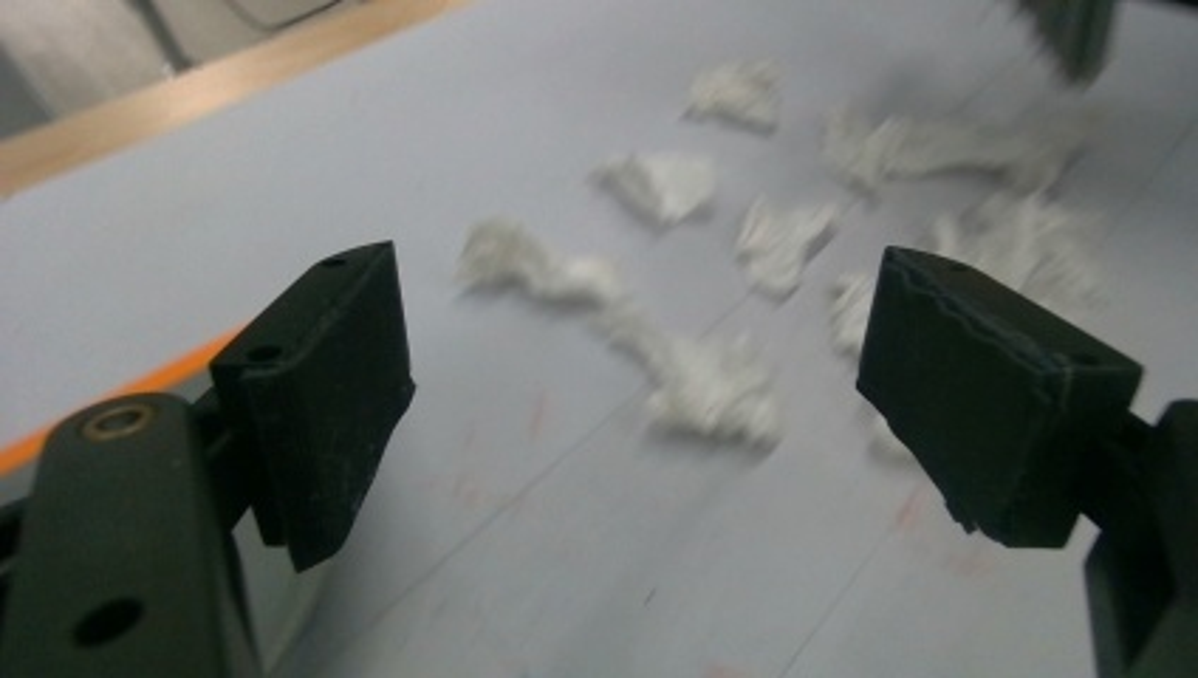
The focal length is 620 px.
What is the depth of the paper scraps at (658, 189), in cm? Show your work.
Physical size ~ 5.2 cm
Opposite edges: (610, 194), (717, 185)
Size in the image = sqrt((717 - 610)**2 + (194 - 185)**2) = 107 px
Depth = focal length * physical size / size in the image = 620 * 5.2 / 107 = 30.1 cm
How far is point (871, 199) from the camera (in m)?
0.289
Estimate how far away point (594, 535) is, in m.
0.196
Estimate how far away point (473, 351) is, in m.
0.240
